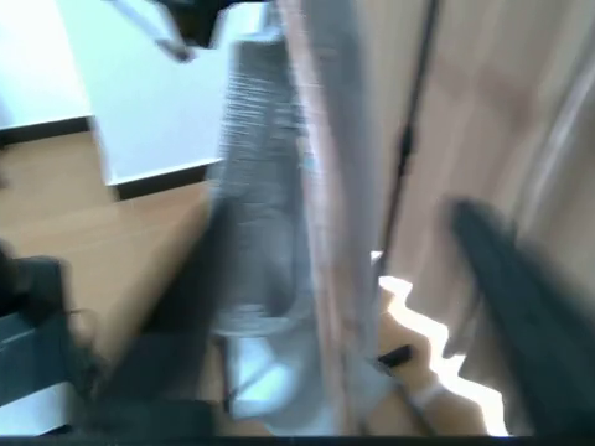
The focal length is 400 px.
[request] Give me the range from the camera to pixel x=138, y=170. A rough figure will do. Write numbers in words.
[reply] two hundred centimetres
[request] pixel x=58, y=143 further than 180 centimetres from cam
(yes/no)
[reply] yes
[request] Which is nearer to us in this shot, pixel x=71, y=216 or pixel x=433, y=122?
[reply] pixel x=433, y=122
[request] From where this photo was taken, how far away is pixel x=424, y=419? A rough figure will do. Write numbers in words.
[reply] one hundred four centimetres
